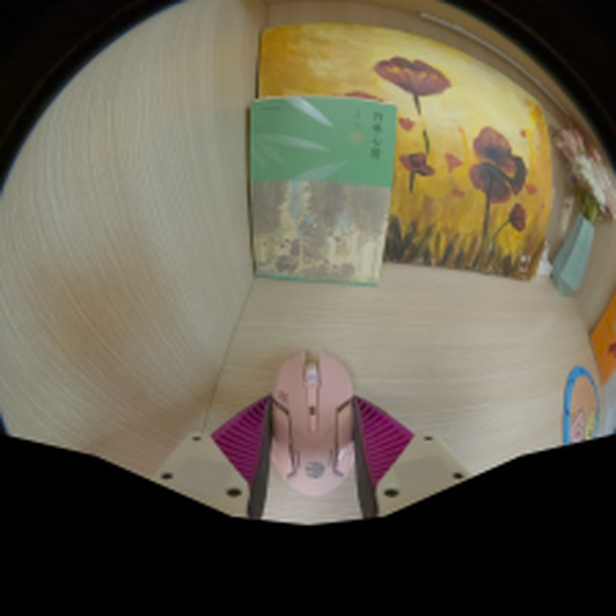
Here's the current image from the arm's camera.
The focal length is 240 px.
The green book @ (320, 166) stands 22.3 cm high.
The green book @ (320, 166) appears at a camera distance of 23.4 cm.
